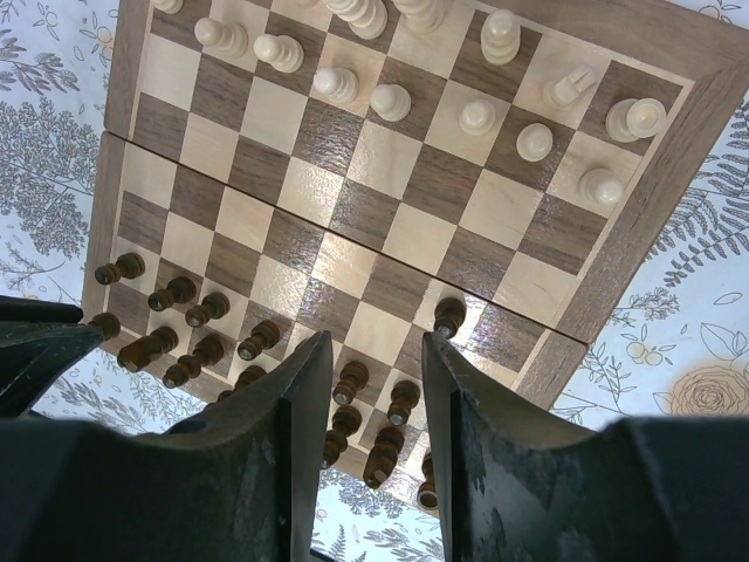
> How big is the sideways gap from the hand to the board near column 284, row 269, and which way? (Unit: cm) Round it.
Left 5 centimeters
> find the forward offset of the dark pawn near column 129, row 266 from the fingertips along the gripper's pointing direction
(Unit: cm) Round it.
10 centimeters
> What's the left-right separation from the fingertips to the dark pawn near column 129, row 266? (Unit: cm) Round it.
Left 15 centimeters
